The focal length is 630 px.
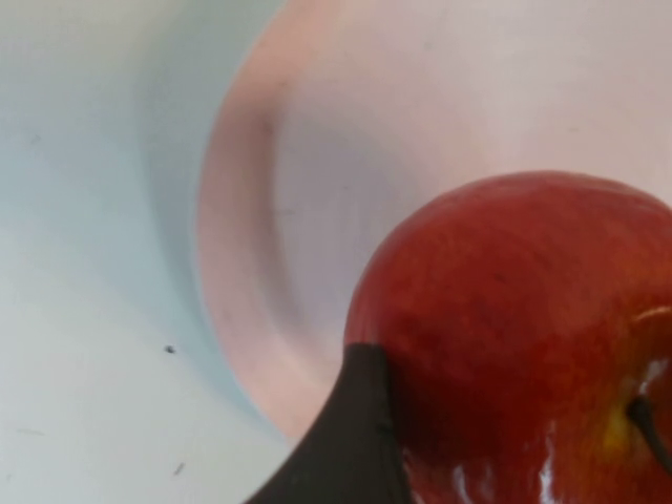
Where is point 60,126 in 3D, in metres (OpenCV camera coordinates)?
(-0.084, -0.041, 0.197)

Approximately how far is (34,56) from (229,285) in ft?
0.293

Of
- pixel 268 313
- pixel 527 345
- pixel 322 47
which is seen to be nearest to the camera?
pixel 527 345

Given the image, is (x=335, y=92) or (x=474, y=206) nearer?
(x=474, y=206)

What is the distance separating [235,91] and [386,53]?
4.3 cm

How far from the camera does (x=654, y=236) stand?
102mm

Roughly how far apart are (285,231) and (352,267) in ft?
0.080

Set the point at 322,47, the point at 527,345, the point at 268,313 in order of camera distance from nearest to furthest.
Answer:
the point at 527,345, the point at 322,47, the point at 268,313

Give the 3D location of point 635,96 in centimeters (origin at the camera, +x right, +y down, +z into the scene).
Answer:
(8.3, -4.5, 17.5)

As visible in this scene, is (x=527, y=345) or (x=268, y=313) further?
(x=268, y=313)

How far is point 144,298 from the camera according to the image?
0.217m

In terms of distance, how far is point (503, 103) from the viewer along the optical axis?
179 mm

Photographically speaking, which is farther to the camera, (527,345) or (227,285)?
(227,285)

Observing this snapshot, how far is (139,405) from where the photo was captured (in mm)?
233

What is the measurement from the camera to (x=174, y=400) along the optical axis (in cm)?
23.1

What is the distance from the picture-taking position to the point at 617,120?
17.8 centimetres

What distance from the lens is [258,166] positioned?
190mm

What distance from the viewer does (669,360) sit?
0.101 m

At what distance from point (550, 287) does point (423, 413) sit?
2.8 cm

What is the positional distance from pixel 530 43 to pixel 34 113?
0.148 m

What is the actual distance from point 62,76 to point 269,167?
0.221 ft

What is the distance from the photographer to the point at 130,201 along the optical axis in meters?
0.204

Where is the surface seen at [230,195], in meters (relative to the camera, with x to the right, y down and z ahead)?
(-0.030, -0.019, 0.188)
